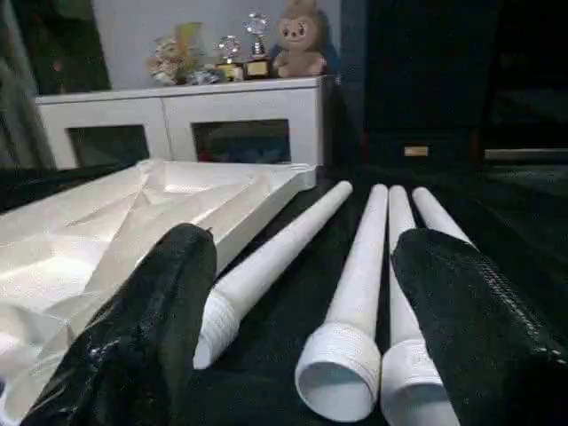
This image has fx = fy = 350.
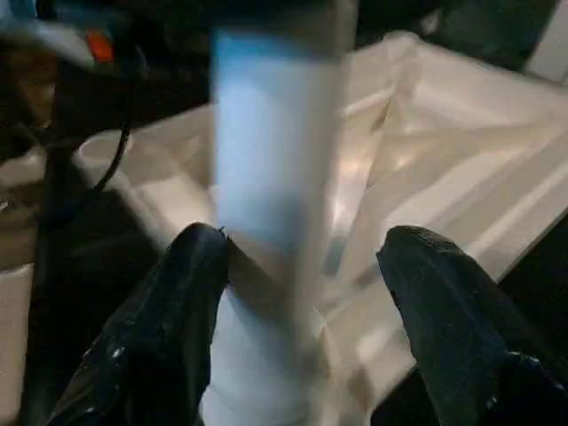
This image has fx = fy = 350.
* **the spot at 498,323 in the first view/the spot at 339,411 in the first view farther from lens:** spot at 339,411 in the first view
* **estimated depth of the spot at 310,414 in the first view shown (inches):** 7.9
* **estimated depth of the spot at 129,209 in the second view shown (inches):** 12.8
